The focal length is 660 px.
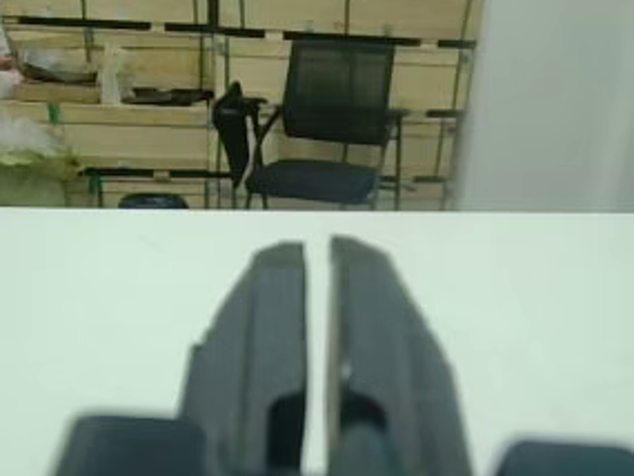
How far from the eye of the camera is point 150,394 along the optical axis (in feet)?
1.10

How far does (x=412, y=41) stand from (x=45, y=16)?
1.29 meters

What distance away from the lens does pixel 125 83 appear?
7.858 feet

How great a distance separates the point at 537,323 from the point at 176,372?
0.25 metres

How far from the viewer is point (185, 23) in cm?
240.8

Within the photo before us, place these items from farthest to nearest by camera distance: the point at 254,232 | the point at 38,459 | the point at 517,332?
the point at 254,232 → the point at 517,332 → the point at 38,459

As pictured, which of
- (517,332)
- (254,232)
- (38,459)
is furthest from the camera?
(254,232)

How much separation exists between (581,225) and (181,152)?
1678 mm

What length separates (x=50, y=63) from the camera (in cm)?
237.0

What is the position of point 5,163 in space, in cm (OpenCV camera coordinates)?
(-87.4, -20.7, 186.4)

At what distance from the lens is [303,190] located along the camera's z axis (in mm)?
1930

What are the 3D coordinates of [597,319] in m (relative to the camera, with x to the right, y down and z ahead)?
(0.197, 0.057, 0.460)

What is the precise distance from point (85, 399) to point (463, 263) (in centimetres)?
34.6

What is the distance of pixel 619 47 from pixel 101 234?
2.09 meters

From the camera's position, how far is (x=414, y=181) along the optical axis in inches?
97.07

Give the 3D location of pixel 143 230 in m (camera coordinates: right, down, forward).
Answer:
(-0.164, -0.007, 0.621)

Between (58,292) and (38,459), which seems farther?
(58,292)

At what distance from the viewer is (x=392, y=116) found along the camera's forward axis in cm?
230.3

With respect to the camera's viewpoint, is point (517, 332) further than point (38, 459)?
Yes

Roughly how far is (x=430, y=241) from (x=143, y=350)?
327 mm

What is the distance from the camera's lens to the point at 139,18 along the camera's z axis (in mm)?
2394

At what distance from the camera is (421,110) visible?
7.903 feet
